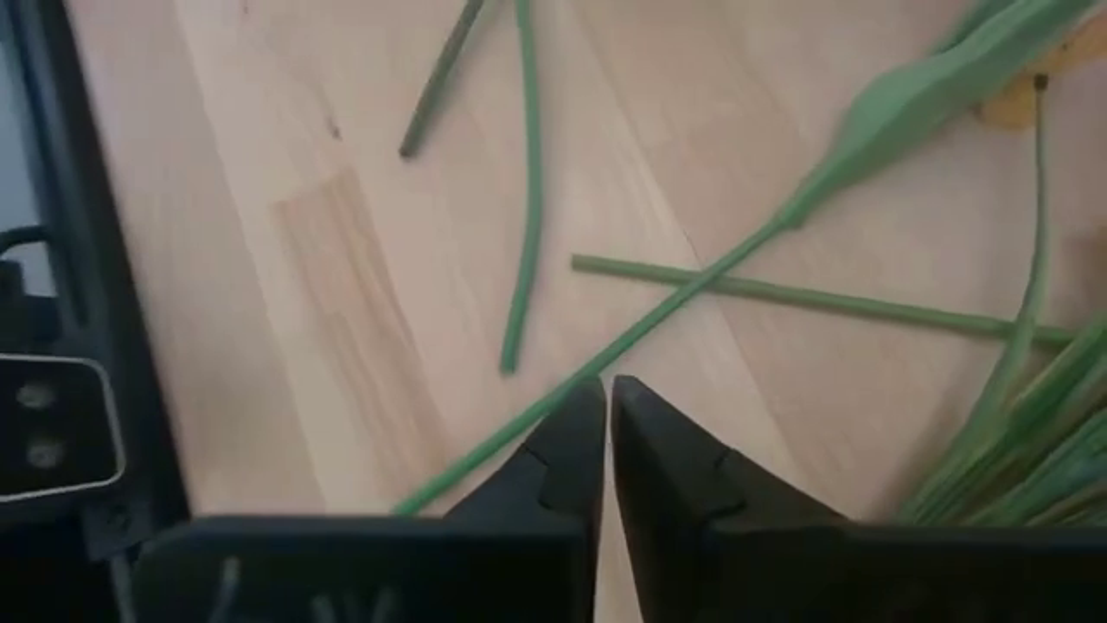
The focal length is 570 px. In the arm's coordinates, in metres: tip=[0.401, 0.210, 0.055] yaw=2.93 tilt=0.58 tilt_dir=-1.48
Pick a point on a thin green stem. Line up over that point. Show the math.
Thin green stem: at (855, 305)
Spot straight below the gripper: (628, 409)
Gap right in the picture ~ 0.066 m
Gap up in the picture ~ 0.030 m
Picture right, in the arm's axes = (cos(yaw), sin(yaw)) = (cos(2.93), sin(2.93)) = (-0.978, 0.210)
Picture up, in the arm's axes = (-sin(yaw), cos(yaw)) = (-0.210, -0.978)
Move = gap right * picture right + gap up * picture up = 0.066 * (-0.978, 0.210) + 0.030 * (-0.210, -0.978) = (-0.071, -0.015) m
New position = tip + move = (0.401, 0.210) + (-0.071, -0.015) = (0.330, 0.195) m
Length of the move = sqrt((-0.071)**2 + (-0.015)**2) = 0.073 m
Lined up before the move (within 0.02 m)? 0.073 >= 0.02, so no
